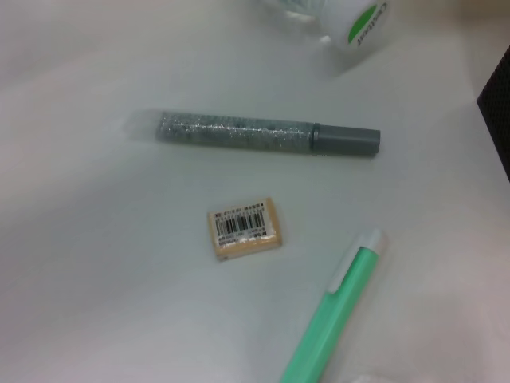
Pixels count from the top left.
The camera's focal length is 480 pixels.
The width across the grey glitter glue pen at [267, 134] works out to 1.6 cm.
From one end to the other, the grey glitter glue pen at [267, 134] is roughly 13.1 cm.
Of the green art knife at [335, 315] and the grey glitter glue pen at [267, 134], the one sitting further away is the grey glitter glue pen.
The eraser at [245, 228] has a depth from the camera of 22.0 cm.
